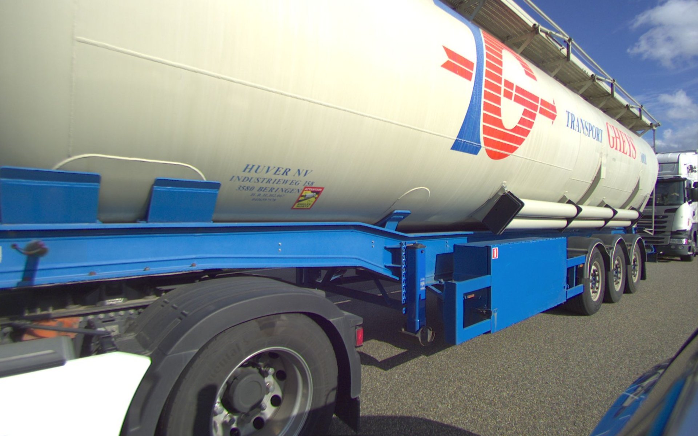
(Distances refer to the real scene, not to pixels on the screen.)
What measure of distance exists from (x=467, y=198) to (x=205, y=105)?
9.47 feet

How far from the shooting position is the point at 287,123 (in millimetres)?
2119

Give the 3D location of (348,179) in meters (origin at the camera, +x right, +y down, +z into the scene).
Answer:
(0.03, -0.25, 2.66)

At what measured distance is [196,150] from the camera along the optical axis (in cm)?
192

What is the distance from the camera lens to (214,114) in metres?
1.86

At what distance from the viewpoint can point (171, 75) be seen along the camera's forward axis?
1.66m

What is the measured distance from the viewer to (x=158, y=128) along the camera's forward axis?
1736 millimetres

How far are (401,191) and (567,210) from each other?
2.96 metres

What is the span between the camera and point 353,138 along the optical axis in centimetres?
247

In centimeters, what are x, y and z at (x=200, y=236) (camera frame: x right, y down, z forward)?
(-89, 13, 223)

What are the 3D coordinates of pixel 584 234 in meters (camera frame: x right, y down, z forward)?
(4.45, 0.37, 6.70)

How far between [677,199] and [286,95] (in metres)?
15.3

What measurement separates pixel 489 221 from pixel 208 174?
3184mm

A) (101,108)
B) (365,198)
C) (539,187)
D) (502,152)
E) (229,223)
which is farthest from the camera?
(539,187)

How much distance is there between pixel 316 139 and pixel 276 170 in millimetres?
321

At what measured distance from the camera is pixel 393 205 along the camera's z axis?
10.7 feet

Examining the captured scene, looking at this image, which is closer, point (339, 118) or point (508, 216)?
point (339, 118)

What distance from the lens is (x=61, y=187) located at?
166cm

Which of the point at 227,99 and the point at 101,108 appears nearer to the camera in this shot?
the point at 101,108

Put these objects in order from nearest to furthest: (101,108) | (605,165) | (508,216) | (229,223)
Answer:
(101,108) < (229,223) < (508,216) < (605,165)

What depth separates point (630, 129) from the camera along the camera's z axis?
7.10 meters

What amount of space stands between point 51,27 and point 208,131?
27.7 inches

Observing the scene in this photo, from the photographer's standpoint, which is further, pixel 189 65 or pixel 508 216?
pixel 508 216
